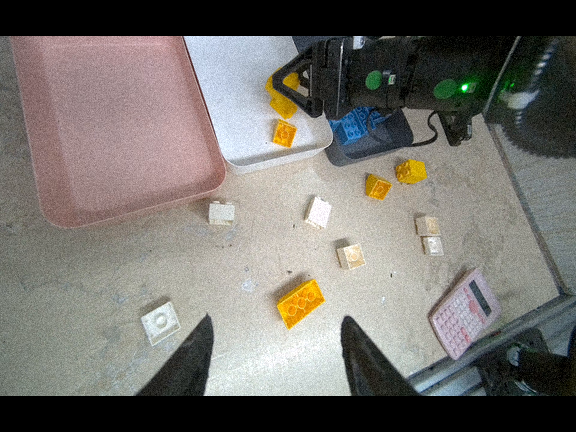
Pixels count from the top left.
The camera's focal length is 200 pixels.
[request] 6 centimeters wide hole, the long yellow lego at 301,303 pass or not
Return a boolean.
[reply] true
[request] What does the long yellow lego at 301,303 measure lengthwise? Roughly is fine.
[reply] 6 centimeters
